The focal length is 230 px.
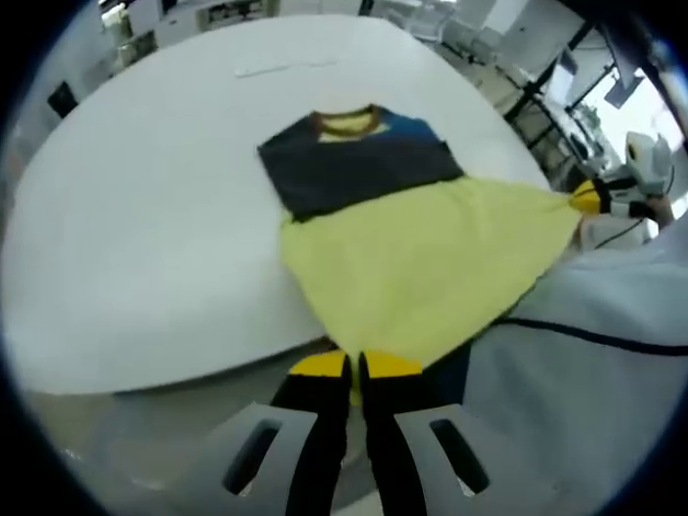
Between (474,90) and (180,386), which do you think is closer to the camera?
(180,386)

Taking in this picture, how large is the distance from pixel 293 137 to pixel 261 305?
0.26 meters

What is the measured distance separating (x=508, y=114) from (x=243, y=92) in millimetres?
950

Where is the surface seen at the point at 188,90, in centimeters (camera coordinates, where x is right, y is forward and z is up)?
(-38.1, 35.3, 39.7)

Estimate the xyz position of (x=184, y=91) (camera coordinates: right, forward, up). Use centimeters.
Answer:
(-39.4, 35.0, 39.7)

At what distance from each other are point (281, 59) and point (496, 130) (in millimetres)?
616

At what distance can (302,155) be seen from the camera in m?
0.32

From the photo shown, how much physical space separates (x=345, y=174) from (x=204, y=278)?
24.1 centimetres

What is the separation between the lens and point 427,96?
451mm

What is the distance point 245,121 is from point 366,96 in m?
0.25

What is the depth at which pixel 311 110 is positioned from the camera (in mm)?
369

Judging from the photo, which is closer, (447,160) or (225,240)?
(225,240)

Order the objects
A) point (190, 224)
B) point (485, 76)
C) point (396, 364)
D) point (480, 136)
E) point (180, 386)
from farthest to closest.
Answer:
point (485, 76)
point (480, 136)
point (190, 224)
point (180, 386)
point (396, 364)

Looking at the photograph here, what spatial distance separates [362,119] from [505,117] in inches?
29.48

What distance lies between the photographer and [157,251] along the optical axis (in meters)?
0.25

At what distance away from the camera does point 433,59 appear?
0.56 metres

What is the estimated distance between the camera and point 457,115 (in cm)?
44.8

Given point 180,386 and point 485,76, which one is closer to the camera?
point 180,386

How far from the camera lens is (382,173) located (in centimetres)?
32.5

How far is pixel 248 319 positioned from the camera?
255mm

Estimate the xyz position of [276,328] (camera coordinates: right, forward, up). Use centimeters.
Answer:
(-8.0, 25.8, -8.3)

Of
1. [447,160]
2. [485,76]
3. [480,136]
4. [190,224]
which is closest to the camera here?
[190,224]

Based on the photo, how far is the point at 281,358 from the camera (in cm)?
24.9
